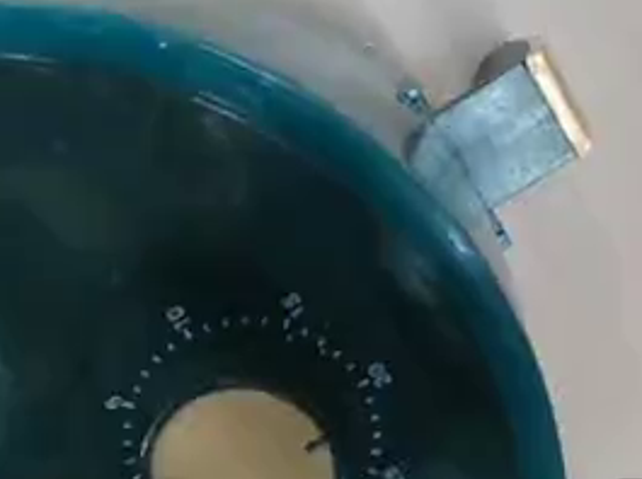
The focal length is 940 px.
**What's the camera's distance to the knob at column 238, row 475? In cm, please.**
15.7 centimetres

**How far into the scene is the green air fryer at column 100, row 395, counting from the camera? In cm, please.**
17.6 centimetres

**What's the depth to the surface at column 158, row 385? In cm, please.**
17.5 centimetres

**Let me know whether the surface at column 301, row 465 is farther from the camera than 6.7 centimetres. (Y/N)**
Y

